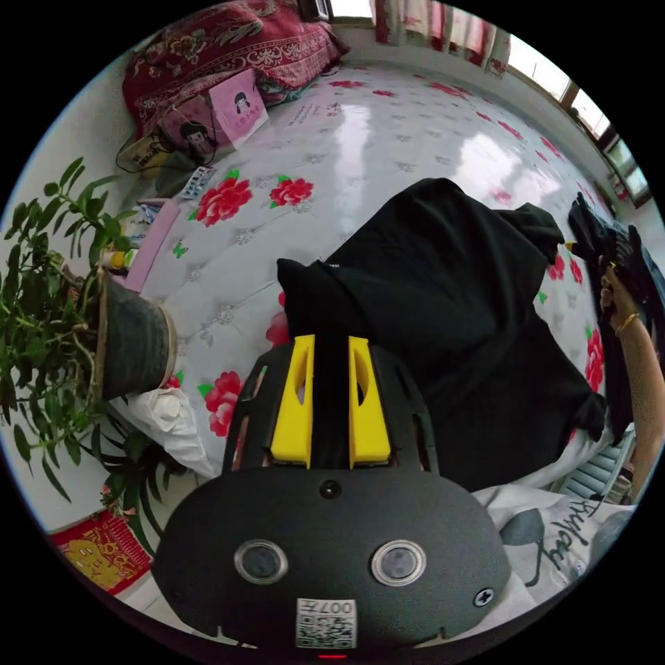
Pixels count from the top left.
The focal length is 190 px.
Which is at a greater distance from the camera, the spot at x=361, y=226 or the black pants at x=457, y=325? The spot at x=361, y=226
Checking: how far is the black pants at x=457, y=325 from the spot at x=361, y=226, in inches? Around 7.3 in
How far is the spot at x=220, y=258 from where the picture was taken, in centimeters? Around 27.3 cm
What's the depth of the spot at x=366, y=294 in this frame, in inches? Around 6.9 in
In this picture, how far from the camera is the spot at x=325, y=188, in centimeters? Around 27.0 cm
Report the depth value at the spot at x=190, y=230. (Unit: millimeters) Around 285 mm
